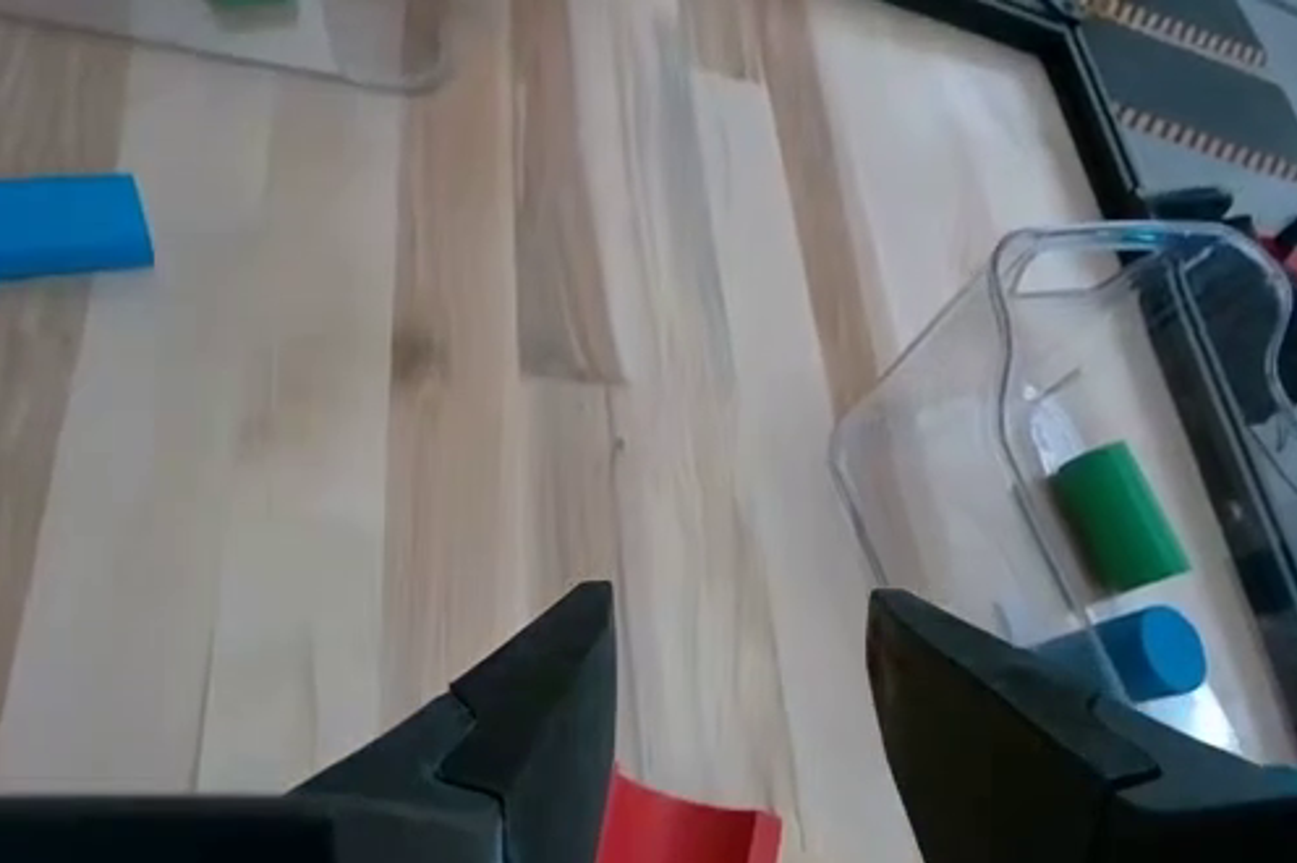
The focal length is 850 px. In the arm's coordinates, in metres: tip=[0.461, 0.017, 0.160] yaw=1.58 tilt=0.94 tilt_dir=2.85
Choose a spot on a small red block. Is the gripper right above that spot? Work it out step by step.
Small red block: pixel (683, 851)
Going straight down, the gripper lands at: (496, 800)
Gap right in the picture ≈ 0.053 m
Gap up in the picture ≈ -0.012 m
Picture right, in the arm's axes = (cos(yaw), sin(yaw)) = (cos(1.58), sin(1.58)) = (-0.009, 1.000)
Picture up, in the arm's axes = (-sin(yaw), cos(yaw)) = (-1.000, -0.009)
Move = gap right × picture right + gap up × picture up = 0.053 × (-0.009, 1.000) + (-0.012) × (-1.000, -0.009) = (0.012, 0.053) m
Target = tip + move = (0.461, 0.017) + (0.012, 0.053) = (0.473, 0.070) m
Length of the move = √(0.012² + 0.053²) = 0.054 m
Lined up (within 0.02 m)? 0.054 ≥ 0.02, so no
